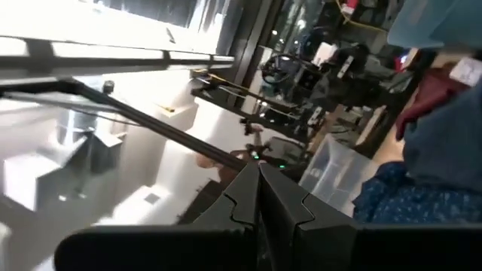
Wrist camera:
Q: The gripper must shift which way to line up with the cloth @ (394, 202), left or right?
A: right
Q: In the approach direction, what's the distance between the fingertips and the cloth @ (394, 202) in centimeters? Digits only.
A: 21.5
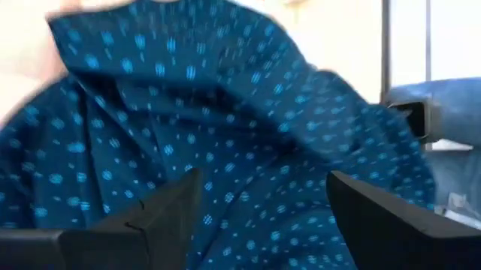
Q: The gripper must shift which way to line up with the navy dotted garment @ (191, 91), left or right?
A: left
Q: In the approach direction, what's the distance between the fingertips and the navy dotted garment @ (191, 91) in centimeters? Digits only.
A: 3.8
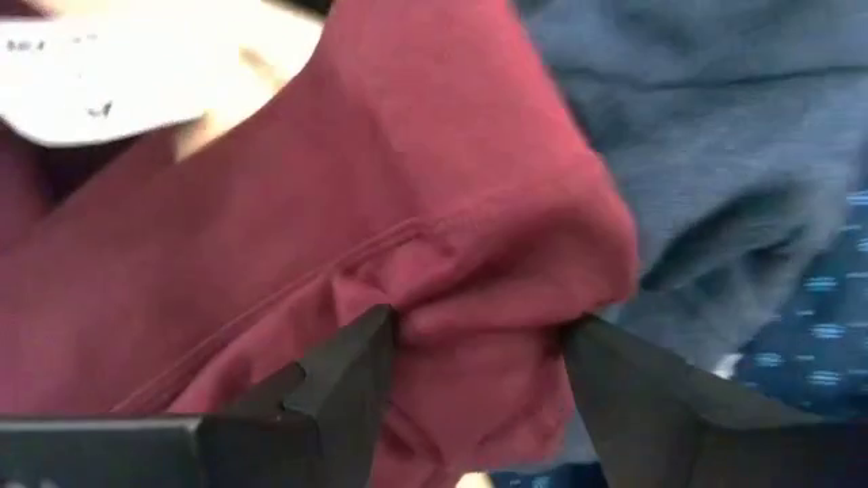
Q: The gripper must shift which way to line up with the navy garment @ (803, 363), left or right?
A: right
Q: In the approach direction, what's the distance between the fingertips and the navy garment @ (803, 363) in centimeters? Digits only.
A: 2.4
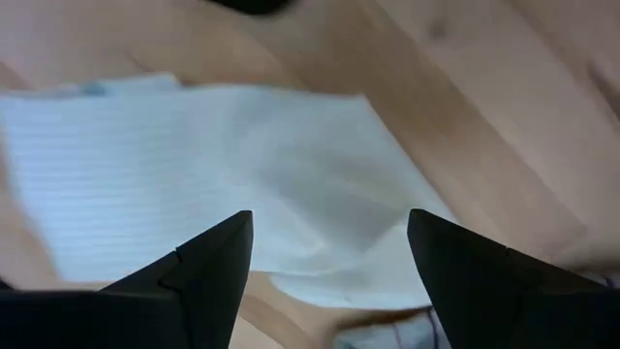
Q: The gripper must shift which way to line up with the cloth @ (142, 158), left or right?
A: left
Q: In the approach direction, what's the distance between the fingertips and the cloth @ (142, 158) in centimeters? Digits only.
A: 5.8
